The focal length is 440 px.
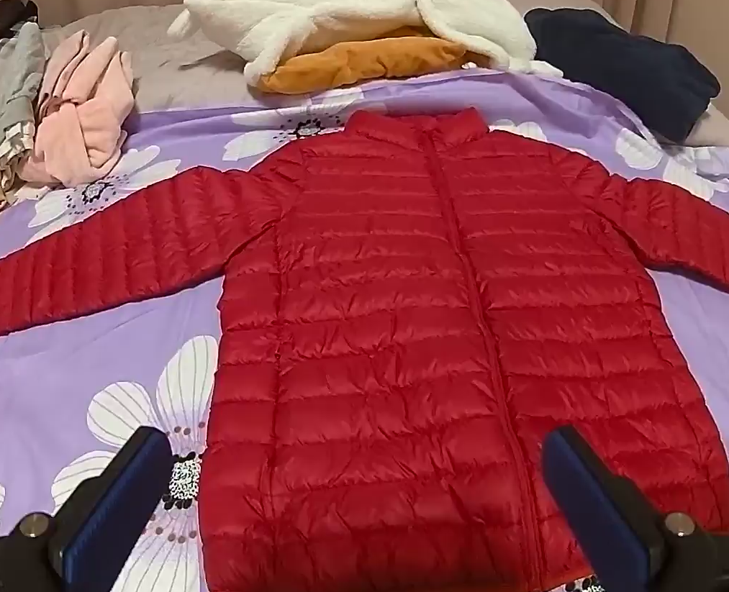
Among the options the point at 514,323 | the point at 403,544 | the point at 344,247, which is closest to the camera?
the point at 403,544

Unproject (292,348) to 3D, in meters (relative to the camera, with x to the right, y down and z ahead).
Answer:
(-0.054, 0.040, 0.332)

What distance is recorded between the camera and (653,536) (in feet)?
0.198

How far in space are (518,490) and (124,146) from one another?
2.282 ft

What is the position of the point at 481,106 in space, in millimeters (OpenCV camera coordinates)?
(163, -266, 565)

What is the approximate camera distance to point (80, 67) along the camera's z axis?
1.715ft

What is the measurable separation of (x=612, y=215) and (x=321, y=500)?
407 mm

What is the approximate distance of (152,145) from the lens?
0.604 metres

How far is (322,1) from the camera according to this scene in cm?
51.4

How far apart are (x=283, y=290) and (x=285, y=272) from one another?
0.019m

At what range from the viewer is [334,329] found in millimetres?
335

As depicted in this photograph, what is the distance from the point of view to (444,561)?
0.219 m

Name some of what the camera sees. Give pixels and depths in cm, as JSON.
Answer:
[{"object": "purple floral bedspread", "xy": [87, 380], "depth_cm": 33.3}, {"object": "pink garment", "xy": [87, 108], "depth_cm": 52.9}, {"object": "white fleece garment", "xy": [360, 7], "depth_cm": 52.3}, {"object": "orange garment", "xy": [368, 61], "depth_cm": 54.6}, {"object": "red puffer jacket", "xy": [432, 337], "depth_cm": 31.7}, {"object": "navy garment", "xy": [628, 69], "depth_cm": 51.5}]

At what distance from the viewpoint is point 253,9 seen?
509 mm

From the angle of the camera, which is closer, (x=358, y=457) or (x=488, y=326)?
(x=358, y=457)

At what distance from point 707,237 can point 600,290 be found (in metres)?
0.202

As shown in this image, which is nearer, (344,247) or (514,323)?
(514,323)

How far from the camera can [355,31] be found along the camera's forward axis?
1.800 feet
